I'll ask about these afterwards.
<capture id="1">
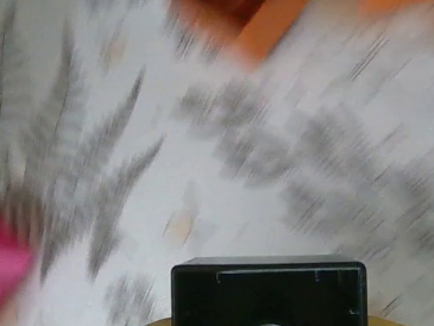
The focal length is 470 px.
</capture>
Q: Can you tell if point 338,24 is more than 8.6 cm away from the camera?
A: Yes.
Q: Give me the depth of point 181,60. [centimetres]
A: Approx. 17 cm.
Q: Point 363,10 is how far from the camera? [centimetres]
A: Approx. 15 cm.
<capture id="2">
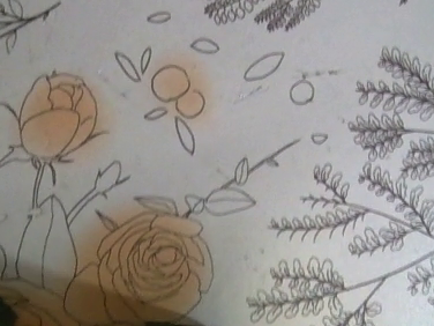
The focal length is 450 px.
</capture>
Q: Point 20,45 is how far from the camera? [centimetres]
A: Approx. 9 cm.
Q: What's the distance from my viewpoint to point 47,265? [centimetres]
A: Approx. 9 cm.
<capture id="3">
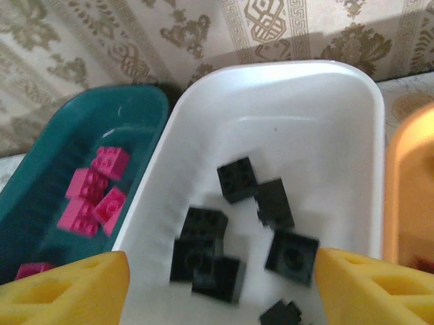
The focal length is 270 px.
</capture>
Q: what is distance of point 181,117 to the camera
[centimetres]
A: Approx. 24 cm.
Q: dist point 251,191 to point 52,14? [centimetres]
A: Approx. 23 cm.
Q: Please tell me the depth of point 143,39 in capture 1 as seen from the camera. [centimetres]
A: Approx. 18 cm.
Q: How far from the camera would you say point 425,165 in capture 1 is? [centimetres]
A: Approx. 13 cm.
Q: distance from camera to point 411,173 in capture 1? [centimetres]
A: Approx. 13 cm.
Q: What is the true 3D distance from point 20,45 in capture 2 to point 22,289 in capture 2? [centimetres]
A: Approx. 5 cm.
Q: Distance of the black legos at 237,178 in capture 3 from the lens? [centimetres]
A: Approx. 23 cm.
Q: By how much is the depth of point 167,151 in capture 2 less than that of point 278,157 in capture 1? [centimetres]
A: 4 cm.
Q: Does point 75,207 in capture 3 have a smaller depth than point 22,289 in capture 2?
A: No.
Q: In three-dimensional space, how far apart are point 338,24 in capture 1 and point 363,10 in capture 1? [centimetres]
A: Approx. 1 cm.
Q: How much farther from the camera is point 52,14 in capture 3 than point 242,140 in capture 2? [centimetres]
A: 12 cm.
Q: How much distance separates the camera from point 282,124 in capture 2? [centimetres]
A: Approx. 11 cm.
